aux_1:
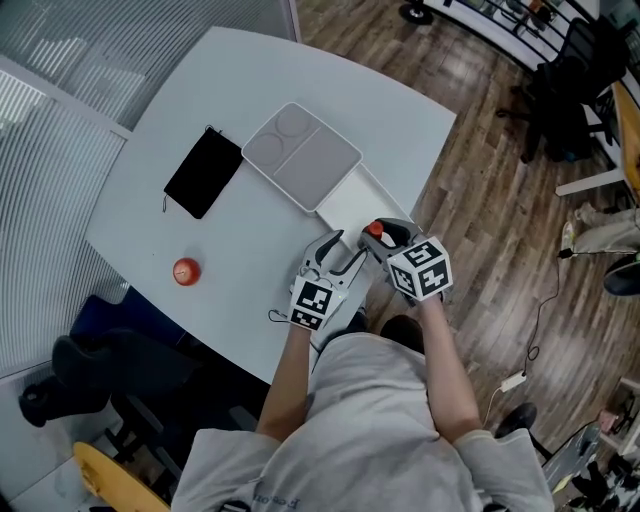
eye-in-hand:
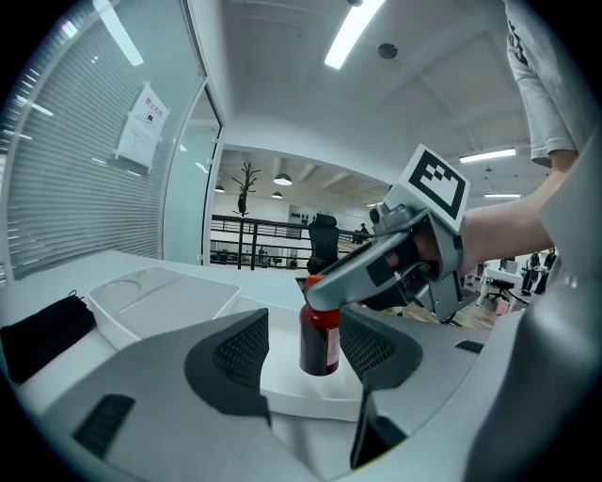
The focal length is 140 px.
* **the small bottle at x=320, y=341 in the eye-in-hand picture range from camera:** 107 millimetres
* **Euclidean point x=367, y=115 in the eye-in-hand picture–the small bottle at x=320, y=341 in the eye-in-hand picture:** 3702 millimetres
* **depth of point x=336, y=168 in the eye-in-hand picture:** 2333 millimetres
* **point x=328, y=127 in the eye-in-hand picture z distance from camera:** 2129 millimetres
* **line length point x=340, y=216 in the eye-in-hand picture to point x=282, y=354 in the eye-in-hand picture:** 4307 millimetres
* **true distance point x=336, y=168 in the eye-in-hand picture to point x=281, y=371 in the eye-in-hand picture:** 2710 millimetres
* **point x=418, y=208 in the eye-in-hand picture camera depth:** 94 millimetres
